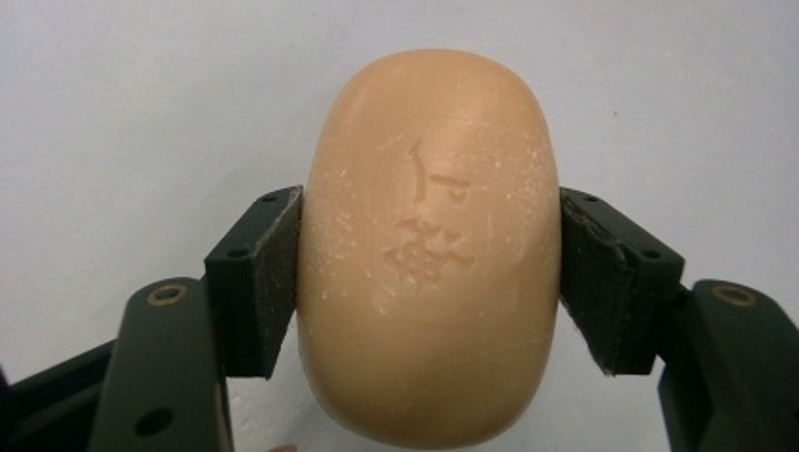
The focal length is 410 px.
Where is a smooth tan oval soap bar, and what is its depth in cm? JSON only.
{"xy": [430, 232], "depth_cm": 7.9}
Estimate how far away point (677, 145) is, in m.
0.176
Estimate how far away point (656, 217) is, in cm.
16.7
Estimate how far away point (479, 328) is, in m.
0.078
